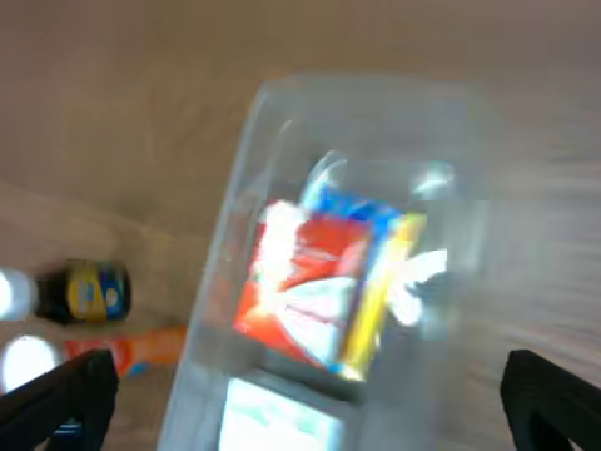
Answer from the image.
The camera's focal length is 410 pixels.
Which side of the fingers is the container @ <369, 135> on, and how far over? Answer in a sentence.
The off-center distance of the container @ <369, 135> from the gripper centerline is 51 millimeters to the right.
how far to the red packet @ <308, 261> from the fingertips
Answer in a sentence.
The red packet @ <308, 261> is located 167 millimeters from the end effector's fingertips.
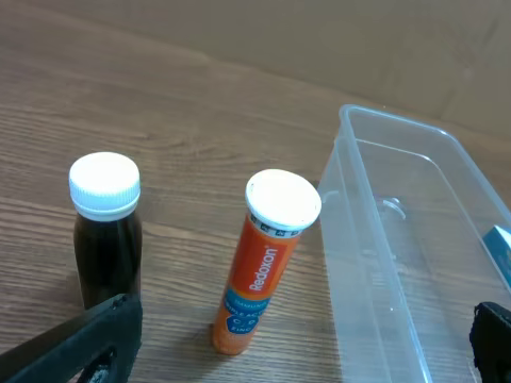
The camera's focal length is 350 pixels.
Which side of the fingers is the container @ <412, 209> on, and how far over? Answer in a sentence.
The off-center distance of the container @ <412, 209> from the gripper centerline is 124 millimeters to the right.
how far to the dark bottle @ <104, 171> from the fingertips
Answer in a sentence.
The dark bottle @ <104, 171> is located 120 millimeters from the end effector's fingertips.
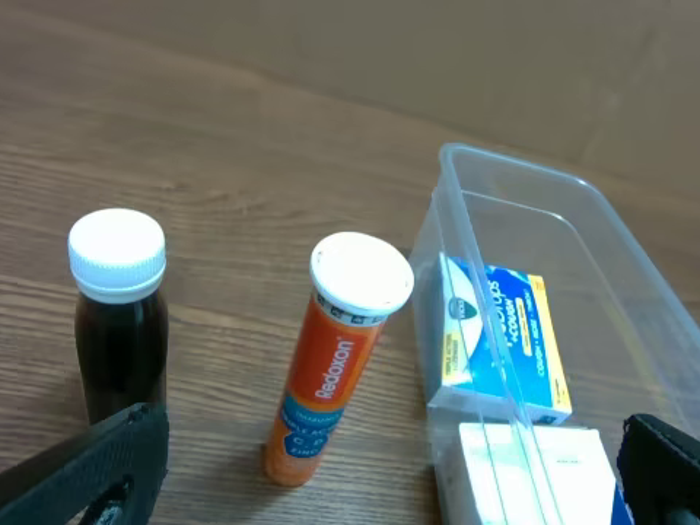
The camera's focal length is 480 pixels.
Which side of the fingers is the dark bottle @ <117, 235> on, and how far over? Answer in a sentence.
The off-center distance of the dark bottle @ <117, 235> from the gripper centerline is 92 millimeters to the left.
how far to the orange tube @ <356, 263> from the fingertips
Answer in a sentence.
The orange tube @ <356, 263> is located 67 millimeters from the end effector's fingertips.
